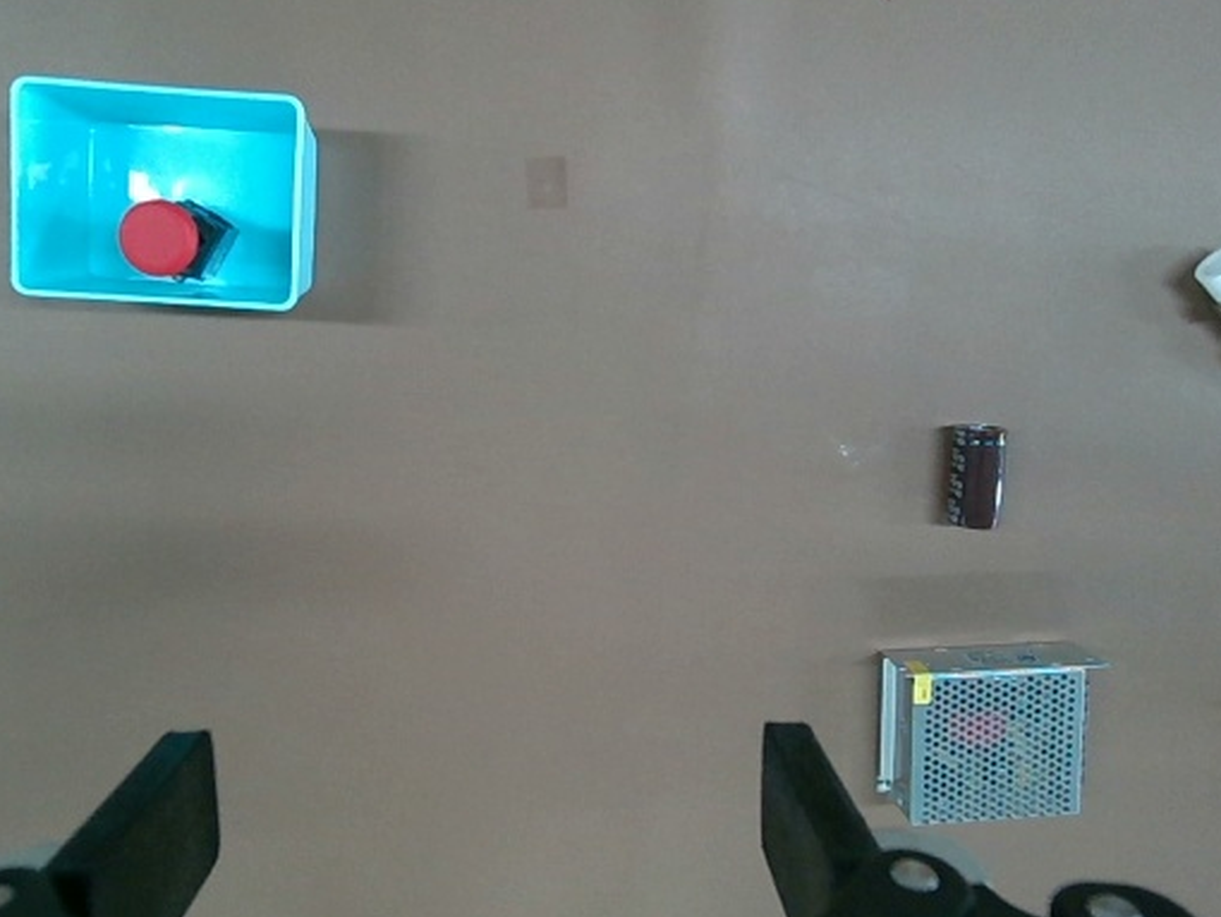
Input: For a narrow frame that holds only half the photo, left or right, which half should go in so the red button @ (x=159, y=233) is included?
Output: left
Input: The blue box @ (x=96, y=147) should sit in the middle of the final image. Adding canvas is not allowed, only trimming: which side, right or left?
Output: right
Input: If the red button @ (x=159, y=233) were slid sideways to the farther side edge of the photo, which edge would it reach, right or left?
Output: right
